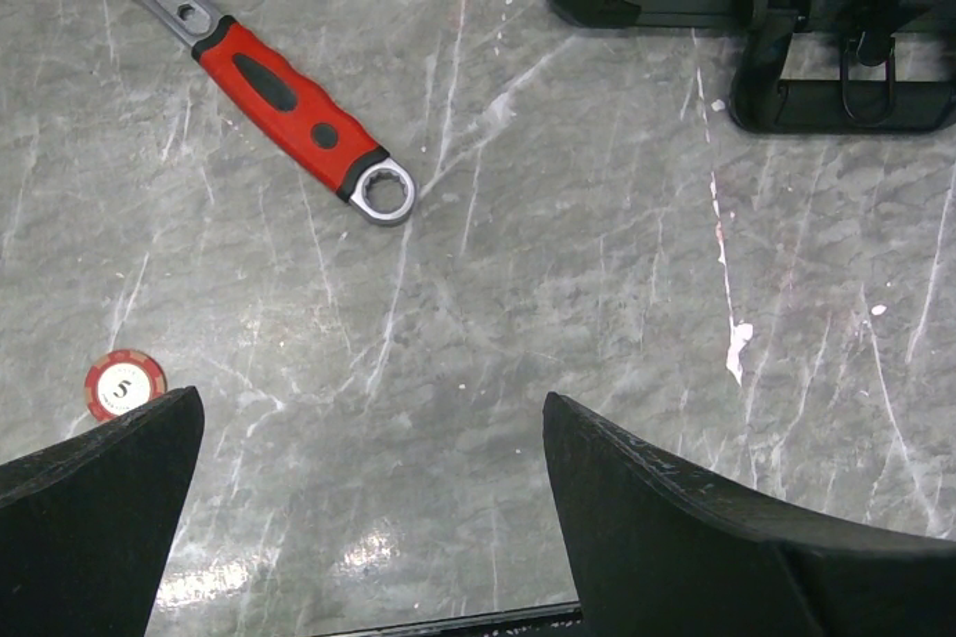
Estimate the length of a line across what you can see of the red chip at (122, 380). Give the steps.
True size: about 3.9 cm
Edge pixels: (86, 397), (157, 364)
Size in the image = sqrt((157 - 86)^2 + (397 - 364)^2) = 78 px
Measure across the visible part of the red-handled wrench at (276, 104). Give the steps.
True size: about 3.3 cm
Edge pixels: (258, 124), (303, 76)
Size in the image = sqrt((303 - 258)^2 + (124 - 76)^2) = 66 px
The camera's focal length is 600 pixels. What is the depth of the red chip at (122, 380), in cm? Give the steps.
Depth = focal length * true size / size in the image = 600 * 3.9 / 78 = 30.0 cm
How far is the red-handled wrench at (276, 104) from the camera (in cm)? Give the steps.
Depth = focal length * true size / size in the image = 600 * 3.3 / 66 = 30.0 cm
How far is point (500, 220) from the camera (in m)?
0.315
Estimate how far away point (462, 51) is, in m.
0.317
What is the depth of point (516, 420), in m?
0.311
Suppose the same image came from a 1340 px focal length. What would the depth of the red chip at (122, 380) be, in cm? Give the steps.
Depth = focal length * true size / size in the image = 1340 * 3.9 / 78 = 67.0 cm
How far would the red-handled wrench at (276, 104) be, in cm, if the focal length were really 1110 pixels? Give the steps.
Depth = focal length * true size / size in the image = 1110 * 3.3 / 66 = 55.5 cm
